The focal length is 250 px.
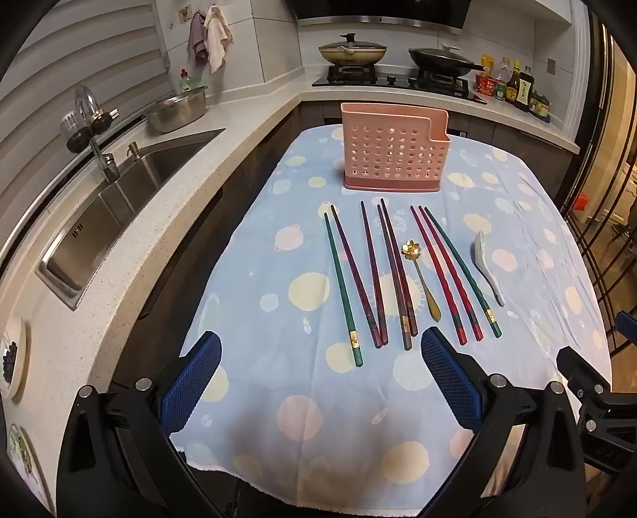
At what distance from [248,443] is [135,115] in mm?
1114

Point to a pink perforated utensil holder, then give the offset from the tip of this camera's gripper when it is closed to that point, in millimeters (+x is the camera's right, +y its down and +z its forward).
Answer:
(394, 149), offset (121, -209, 222)

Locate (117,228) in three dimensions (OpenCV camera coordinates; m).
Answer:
(-0.652, -0.097, 0.591)

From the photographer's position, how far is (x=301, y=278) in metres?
0.313

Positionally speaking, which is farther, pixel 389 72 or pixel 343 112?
pixel 389 72

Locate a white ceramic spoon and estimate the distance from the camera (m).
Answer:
(482, 266), 0.289 m

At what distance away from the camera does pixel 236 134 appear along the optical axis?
0.525 m

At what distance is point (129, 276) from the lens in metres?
0.259

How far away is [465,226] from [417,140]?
159 mm

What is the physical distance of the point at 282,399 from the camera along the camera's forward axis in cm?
21.9

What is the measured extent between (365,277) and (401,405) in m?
0.162

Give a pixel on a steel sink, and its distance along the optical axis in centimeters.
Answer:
(119,207), 58.3 centimeters

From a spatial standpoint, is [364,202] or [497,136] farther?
[497,136]

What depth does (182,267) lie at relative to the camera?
0.358 metres

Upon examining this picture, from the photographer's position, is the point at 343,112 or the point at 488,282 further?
the point at 343,112

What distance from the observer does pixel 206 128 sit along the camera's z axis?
2.025ft

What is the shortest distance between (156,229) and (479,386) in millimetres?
404

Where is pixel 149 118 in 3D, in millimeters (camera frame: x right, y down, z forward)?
(-631, -521, 634)

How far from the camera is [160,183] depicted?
0.704m

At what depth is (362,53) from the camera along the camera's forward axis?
760 millimetres

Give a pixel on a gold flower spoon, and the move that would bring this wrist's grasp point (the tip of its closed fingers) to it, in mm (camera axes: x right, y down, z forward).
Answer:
[420, 279], offset (131, -8, 168)
